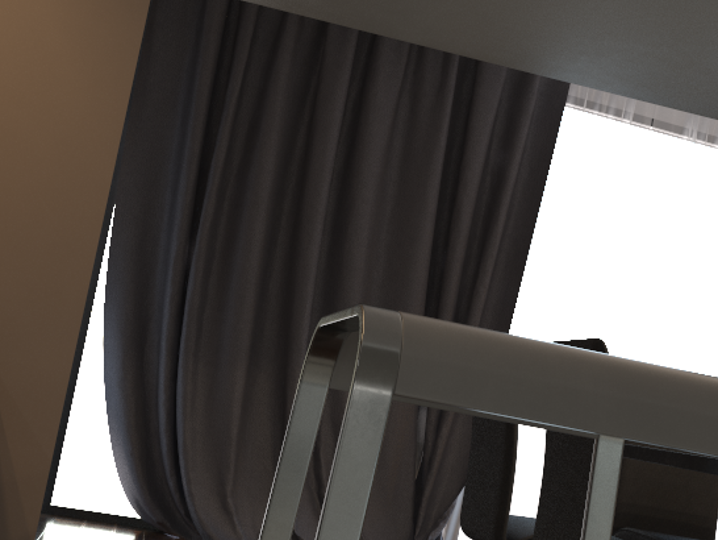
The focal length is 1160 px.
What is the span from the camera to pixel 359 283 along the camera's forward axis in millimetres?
5355

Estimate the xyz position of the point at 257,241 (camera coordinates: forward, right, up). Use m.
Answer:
(5.18, -0.45, 0.12)

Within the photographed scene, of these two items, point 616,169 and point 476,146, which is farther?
point 616,169

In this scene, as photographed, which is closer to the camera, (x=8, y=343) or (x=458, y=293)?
(x=8, y=343)

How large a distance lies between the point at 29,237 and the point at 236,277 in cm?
170

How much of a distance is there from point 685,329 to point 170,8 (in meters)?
3.04

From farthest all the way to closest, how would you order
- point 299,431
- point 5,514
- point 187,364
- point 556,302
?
point 556,302 → point 187,364 → point 5,514 → point 299,431

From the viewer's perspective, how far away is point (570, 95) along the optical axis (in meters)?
5.94

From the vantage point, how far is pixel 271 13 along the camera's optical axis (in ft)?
17.7

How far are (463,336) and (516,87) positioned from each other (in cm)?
496

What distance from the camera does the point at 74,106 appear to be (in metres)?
3.57

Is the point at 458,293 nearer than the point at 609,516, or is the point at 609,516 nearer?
the point at 609,516

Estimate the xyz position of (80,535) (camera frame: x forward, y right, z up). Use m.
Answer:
(4.76, -1.14, -1.08)

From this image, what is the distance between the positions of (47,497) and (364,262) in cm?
177

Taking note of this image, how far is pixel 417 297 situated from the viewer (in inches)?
214

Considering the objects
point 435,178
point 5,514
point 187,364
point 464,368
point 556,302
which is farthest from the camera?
point 556,302

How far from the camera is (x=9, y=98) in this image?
3543mm

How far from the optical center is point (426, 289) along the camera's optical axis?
551 centimetres

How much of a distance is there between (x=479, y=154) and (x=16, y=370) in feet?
8.96

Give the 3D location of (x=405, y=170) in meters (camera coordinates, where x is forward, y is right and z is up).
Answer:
(5.51, 0.22, 0.47)

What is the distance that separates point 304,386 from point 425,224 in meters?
4.33

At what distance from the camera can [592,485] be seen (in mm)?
1184

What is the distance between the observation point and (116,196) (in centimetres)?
516
